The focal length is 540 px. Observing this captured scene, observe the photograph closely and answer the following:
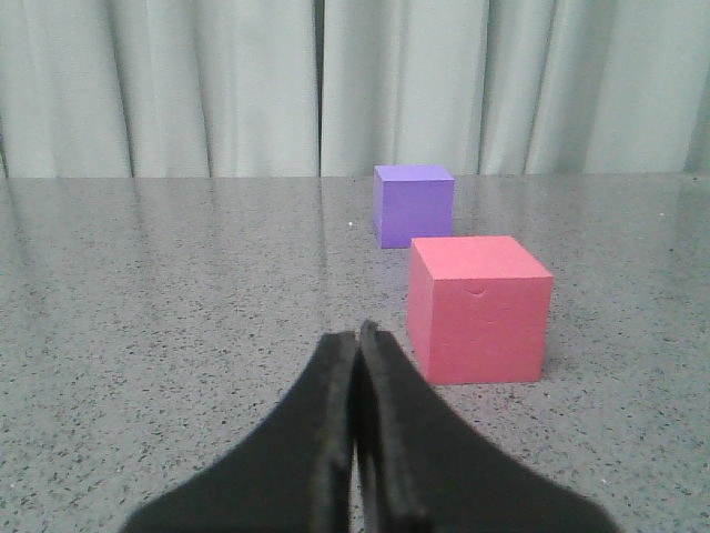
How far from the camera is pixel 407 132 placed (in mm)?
713

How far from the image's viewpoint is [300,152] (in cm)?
71.5

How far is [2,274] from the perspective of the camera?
1.369 ft

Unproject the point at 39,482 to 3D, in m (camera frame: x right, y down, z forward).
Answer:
(-0.128, 0.097, 0.220)

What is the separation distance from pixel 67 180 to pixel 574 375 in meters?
0.651

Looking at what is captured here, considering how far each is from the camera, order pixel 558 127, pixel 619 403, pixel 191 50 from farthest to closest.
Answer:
pixel 558 127
pixel 191 50
pixel 619 403

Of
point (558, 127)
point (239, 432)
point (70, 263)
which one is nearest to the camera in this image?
point (239, 432)

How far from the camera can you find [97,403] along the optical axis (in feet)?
0.880

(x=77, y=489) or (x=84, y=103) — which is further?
(x=84, y=103)

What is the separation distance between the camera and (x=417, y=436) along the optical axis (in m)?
0.076

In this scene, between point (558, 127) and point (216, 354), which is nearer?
point (216, 354)

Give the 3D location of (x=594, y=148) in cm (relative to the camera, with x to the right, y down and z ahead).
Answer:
(32.3, -12.7, 74.3)

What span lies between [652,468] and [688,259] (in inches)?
10.89

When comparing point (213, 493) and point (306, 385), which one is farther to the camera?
point (306, 385)

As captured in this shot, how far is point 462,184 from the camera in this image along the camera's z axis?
0.682m

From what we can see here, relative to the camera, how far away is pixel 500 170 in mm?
729

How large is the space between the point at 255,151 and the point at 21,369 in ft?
1.510

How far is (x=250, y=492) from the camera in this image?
0.206ft

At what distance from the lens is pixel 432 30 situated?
0.668m

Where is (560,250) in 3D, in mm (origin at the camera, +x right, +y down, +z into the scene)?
(175, 7, 468)

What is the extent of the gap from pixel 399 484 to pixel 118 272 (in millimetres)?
400

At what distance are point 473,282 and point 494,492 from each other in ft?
0.674

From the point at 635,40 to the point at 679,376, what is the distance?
1.816 ft
